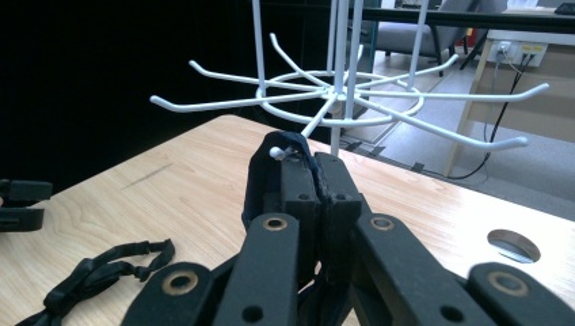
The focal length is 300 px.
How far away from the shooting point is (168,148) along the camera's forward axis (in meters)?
0.537

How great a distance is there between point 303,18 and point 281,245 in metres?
1.303

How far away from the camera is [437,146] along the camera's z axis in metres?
1.728

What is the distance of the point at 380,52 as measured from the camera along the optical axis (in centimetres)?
353.9

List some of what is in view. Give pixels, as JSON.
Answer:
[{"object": "black bow tie", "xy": [274, 174]}]

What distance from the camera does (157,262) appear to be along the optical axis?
0.308m

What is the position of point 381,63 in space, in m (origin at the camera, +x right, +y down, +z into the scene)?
(1.039, -1.090, 3.190)

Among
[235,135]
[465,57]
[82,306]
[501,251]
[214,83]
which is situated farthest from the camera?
[465,57]

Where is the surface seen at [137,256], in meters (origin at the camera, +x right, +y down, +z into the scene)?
(-0.170, 0.106, 0.335)

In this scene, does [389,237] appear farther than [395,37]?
No

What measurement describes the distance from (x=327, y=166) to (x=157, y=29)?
4.042ft

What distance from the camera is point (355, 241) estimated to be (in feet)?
0.248

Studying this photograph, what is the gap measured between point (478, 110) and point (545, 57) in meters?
0.282

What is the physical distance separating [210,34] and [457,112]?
176.1 centimetres

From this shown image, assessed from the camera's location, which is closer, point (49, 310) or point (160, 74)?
point (49, 310)

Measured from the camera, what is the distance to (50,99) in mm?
882

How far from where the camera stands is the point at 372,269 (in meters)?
0.065

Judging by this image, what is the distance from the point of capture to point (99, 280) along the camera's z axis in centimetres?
27.8
